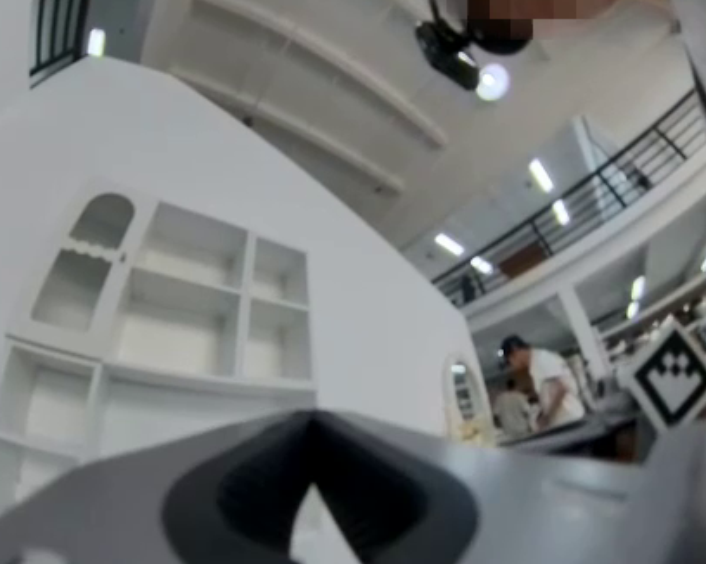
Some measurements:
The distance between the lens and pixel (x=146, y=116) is 46.9 inches.
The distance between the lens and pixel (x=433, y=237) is 265.7 inches.
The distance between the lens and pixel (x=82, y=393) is 20.8 inches.
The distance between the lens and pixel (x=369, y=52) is 149.0 inches.
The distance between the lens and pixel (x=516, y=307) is 160.3 inches.
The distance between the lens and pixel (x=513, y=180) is 219.1 inches.
